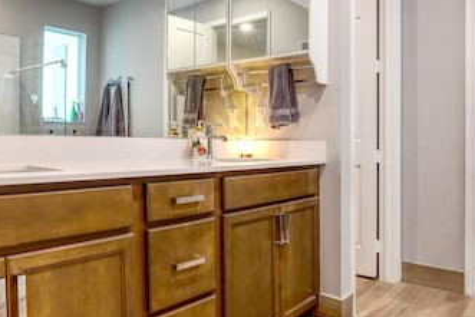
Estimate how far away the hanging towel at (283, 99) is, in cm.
236.1
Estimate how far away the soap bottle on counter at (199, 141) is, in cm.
227.7
